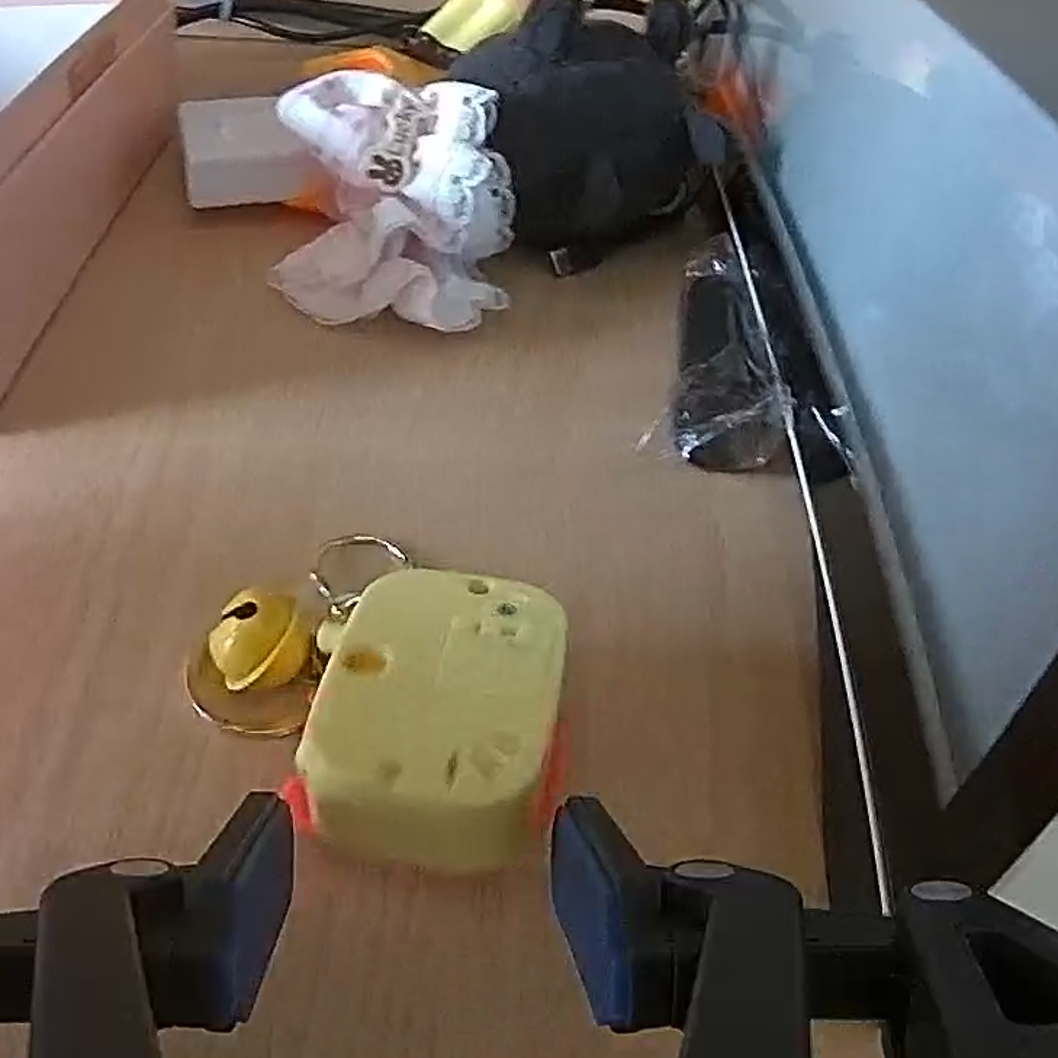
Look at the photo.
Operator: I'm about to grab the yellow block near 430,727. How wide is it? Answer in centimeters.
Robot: Approx. 3.5 centimeters.
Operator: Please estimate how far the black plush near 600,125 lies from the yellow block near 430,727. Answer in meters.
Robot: Approx. 0.217 meters.
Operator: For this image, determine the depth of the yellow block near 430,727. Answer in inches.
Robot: Approx. 6.0 inches.
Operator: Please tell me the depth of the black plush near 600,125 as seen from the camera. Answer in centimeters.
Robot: Approx. 29.9 centimeters.
